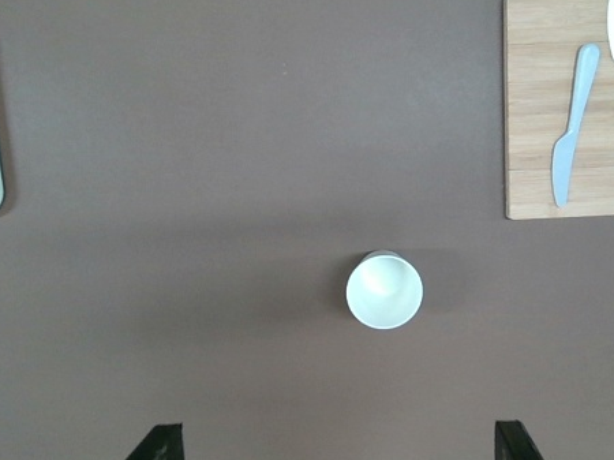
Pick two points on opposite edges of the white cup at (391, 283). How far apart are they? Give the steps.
Physical size: about 7.9 cm
Endpoints: (357, 318), (410, 264)
Size in the image = sqrt((410 - 357)^2 + (318 - 264)^2) = 76 px
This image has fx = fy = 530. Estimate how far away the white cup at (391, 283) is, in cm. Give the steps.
Depth = focal length * physical size / size in the image = 530 * 7.9 / 76 = 55.1 cm
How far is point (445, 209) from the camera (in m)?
0.601
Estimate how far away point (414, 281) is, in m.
0.548
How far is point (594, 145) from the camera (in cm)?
57.7
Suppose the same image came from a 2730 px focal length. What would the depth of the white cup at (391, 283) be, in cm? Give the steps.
Depth = focal length * physical size / size in the image = 2730 * 7.9 / 76 = 283.8 cm
